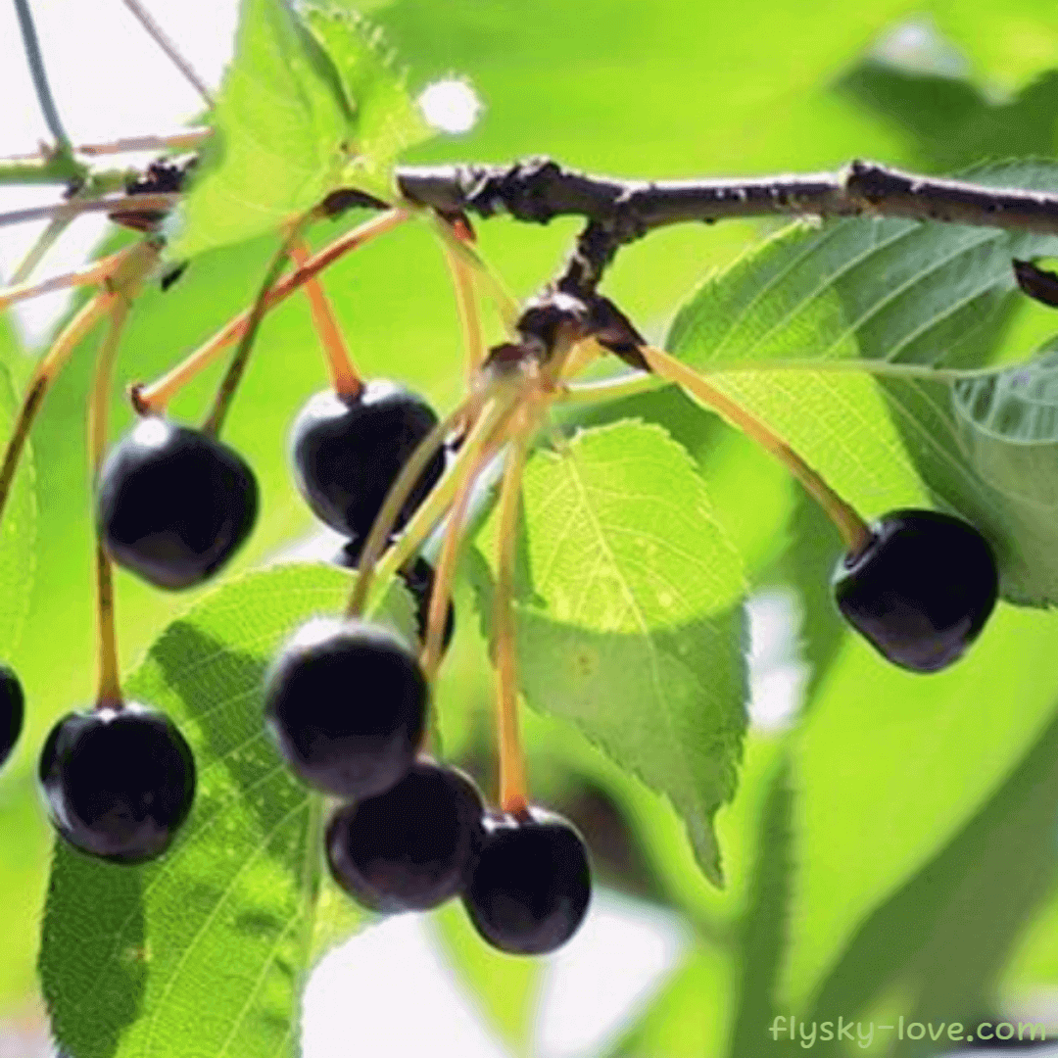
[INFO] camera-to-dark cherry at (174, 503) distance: 299 mm
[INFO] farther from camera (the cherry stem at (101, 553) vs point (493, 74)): point (493, 74)
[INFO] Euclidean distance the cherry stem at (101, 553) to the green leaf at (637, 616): 36 mm
